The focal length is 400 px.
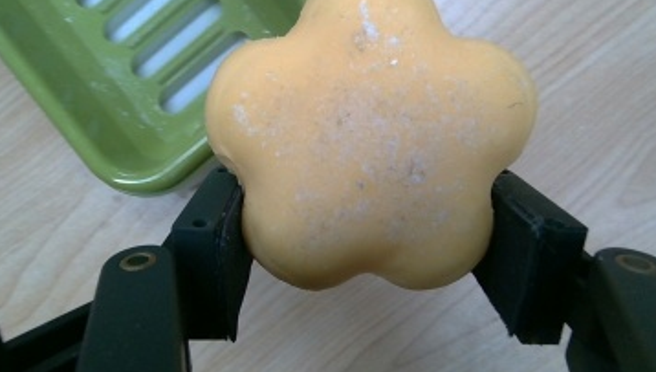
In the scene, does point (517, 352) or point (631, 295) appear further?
point (517, 352)

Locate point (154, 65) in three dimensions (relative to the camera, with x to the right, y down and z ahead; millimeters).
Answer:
(-67, -47, 152)

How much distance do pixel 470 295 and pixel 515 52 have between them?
98 mm

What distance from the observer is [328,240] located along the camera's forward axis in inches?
3.00

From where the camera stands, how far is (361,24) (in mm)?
75

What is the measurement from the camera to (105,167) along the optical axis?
0.12 m

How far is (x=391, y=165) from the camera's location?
7.6 cm

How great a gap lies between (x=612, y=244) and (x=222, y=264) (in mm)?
160

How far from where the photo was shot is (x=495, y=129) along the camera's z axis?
77mm

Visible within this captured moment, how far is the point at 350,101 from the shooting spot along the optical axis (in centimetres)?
7.5

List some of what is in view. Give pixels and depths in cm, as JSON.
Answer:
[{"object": "dish", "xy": [116, 74], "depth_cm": 14.9}, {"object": "orange flower-shaped soap", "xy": [372, 129], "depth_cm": 7.5}]

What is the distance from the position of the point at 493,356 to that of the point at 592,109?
106 millimetres

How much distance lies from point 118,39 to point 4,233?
95 mm

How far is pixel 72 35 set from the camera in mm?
147

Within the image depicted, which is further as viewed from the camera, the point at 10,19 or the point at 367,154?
the point at 10,19

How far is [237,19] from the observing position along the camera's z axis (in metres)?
0.15

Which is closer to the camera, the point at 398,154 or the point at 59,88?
the point at 398,154

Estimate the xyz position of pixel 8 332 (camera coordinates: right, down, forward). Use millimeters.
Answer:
(-137, 63, 165)
